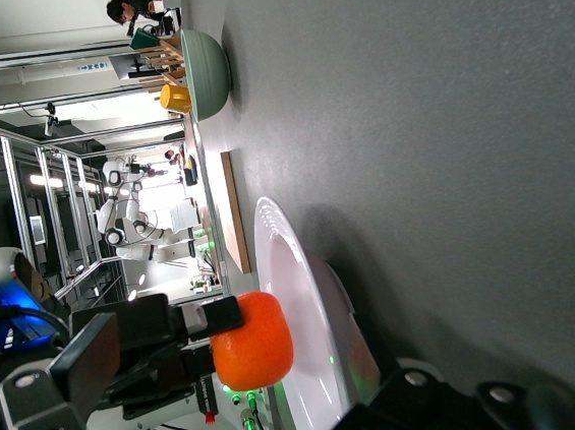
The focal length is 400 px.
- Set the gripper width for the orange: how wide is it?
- 5.3 cm
